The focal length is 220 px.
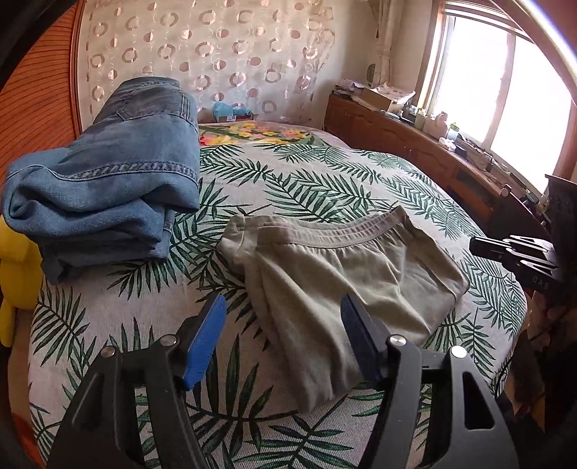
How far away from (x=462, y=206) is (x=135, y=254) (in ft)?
4.83

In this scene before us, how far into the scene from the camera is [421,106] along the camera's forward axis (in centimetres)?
141.5

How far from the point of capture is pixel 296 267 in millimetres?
149

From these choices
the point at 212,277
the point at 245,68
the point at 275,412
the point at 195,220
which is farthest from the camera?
the point at 245,68

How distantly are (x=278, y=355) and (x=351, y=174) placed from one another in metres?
0.29

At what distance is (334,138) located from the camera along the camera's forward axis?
130.9 cm

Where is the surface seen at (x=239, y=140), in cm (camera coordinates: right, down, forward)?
(-21.9, -52.1, 103.9)

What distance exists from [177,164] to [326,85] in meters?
2.27

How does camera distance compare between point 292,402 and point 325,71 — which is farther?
point 325,71

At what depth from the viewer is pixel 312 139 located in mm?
1192

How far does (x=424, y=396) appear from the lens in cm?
11.5

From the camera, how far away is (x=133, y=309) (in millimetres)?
133

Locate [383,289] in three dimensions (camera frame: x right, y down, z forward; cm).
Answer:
(8.0, 3.7, 16.1)

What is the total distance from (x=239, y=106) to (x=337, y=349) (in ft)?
6.88

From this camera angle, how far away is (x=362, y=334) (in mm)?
83

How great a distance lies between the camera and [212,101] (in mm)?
1591

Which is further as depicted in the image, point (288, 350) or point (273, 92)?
point (273, 92)

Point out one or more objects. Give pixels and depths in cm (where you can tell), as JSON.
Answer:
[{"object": "cluttered wooden sideboard", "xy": [414, 141], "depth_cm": 121.6}, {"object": "bedspread", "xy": [324, 173], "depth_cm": 31.8}, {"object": "folded pants", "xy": [346, 281], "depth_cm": 14.8}, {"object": "bright window", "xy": [505, 79]}]
